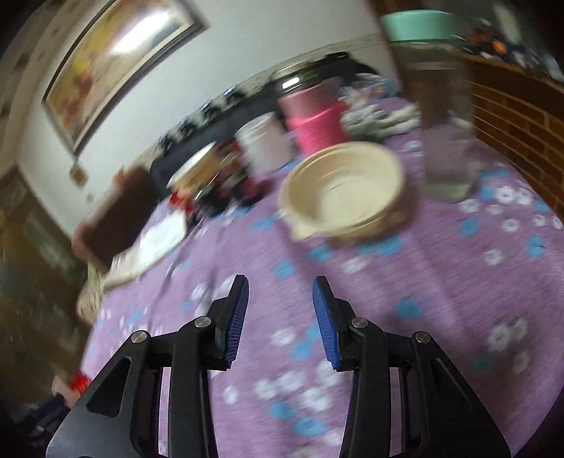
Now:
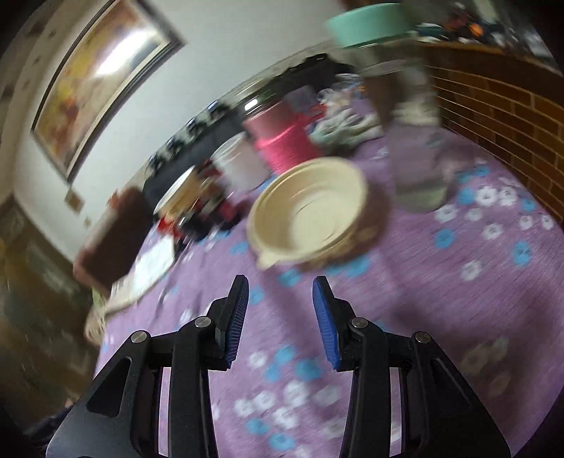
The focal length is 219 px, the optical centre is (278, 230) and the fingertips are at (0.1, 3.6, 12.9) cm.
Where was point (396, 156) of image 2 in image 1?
[429, 148]
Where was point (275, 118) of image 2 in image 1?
[314, 98]
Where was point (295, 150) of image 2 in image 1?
[330, 132]
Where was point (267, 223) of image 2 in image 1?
[300, 196]
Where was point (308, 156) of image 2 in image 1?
[342, 140]
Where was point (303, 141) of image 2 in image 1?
[337, 125]
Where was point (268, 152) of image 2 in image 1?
[301, 132]
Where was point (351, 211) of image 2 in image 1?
[385, 194]
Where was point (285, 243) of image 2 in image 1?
[318, 218]
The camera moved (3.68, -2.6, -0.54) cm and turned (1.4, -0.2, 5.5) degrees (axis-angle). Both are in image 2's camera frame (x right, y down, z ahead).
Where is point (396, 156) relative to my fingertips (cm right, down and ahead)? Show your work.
Same point in image 1: (429, 148)
Lens distortion: too large to triangulate
Depth by eye ~ 17.7 cm
Right of the camera ~ 11.2 cm
Down from the camera ~ -7.1 cm
From the fingertips = (right, down, depth) - fingertips = (11.2, -7.1, 17.7) - (0.1, 3.6, 12.9) = (11.1, -10.7, 4.8) cm
Would the fingertips close on that exact spot? no
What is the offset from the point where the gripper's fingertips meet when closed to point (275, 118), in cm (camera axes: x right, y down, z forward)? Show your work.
Same point in image 1: (314, 98)
Lens distortion: too large to triangulate
Depth by eye ~ 26.0 cm
Right of the camera ~ -0.5 cm
Down from the camera ~ -14.8 cm
From the fingertips = (right, down, depth) - fingertips = (-0.5, -14.8, 26.0) - (0.1, 3.6, 12.9) = (-0.6, -18.4, 13.1) cm
Would the fingertips close on that exact spot? no
